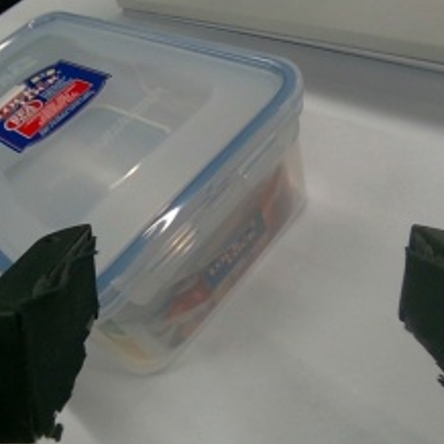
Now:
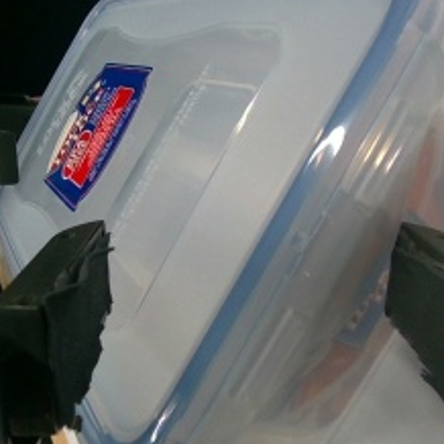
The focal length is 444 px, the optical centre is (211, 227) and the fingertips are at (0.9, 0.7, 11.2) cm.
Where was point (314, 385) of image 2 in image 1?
[180, 306]
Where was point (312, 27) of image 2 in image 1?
[233, 87]
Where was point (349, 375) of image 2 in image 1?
[199, 310]
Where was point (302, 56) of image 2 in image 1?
[225, 100]
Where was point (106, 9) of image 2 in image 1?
[57, 21]
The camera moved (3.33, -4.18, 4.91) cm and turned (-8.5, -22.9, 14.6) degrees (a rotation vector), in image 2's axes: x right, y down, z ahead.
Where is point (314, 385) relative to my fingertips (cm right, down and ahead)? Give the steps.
In image 1: (180, 306)
Lens distortion: small
Without the rotation = (180, 306) rotated by (8.5, 22.9, -14.6) degrees = (374, 224)
Disparity in y = 224 - 385 = -161 px
Pixels from centre = 224 - 227 = -3 px
Depth = (focal length * move down - pixels from centre * move ahead) / disparity = (444 * (-4.18) - (-3) * 4.91) / (-161) = (-1855.92 - (-14.73)) / (-161) = -1841.19 / (-161) = 11.4 cm
Right of the camera = (x - centre x) * depth / focal length = (314 - 211) * 11.4 / 444 = 2.6 cm
Down from the camera = (y - centre y) * depth / focal length = (385 - 227) * 11.4 / 444 = 4.1 cm
Offset = (right, down, depth) - fingertips = (2.6, 4.1, 11.4) - (0.9, 0.7, 11.2) = (1.7, 3.4, 0.2) cm
Between the fingers? no
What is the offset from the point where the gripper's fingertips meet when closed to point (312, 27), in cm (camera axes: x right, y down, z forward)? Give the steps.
In image 1: (233, 87)
Lens distortion: small
Without the rotation = (233, 87) rotated by (8.5, 22.9, -14.6) degrees = (377, -33)
Disparity in x = 377 - 312 = 65 px
Pixels from centre = 377 - 211 = 166 px
Depth = (focal length * move right - pixels from centre * move ahead) / disparity = (444 * 3.33 - 166 * 4.91) / 65 = (1478.52 - 815.06) / 65 = 663.46 / 65 = 10.2 cm
Right of the camera = (x - centre x) * depth / focal length = (312 - 211) * 10.2 / 444 = 2.3 cm
Down from the camera = (y - centre y) * depth / focal length = (27 - 227) * 10.2 / 444 = -4.6 cm
Offset = (right, down, depth) - fingertips = (2.3, -4.6, 10.2) - (0.9, 0.7, 11.2) = (1.4, -5.3, -1.0) cm
Between the fingers? no
